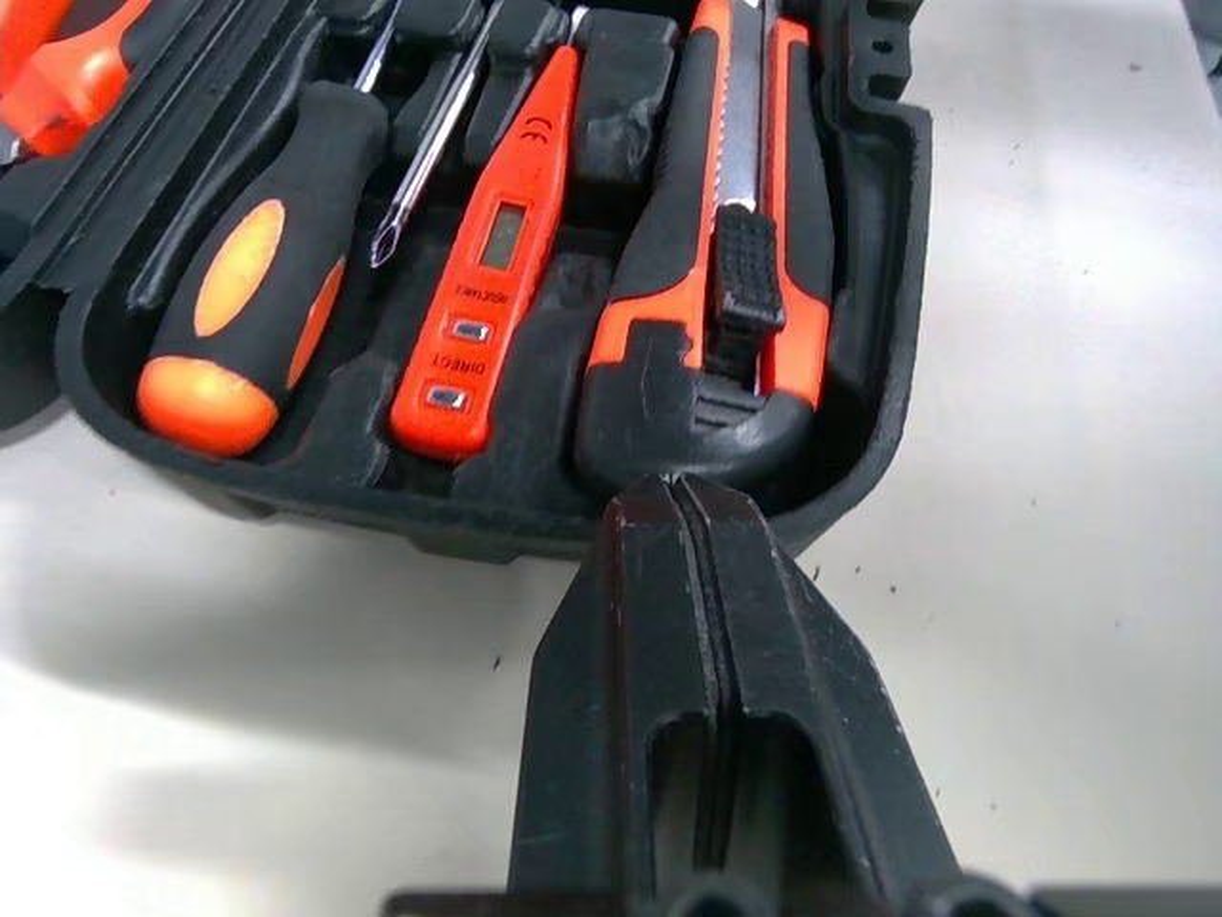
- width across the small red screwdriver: 0.6 inches
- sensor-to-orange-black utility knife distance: 4.8 inches
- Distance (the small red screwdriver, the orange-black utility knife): 2.2 inches
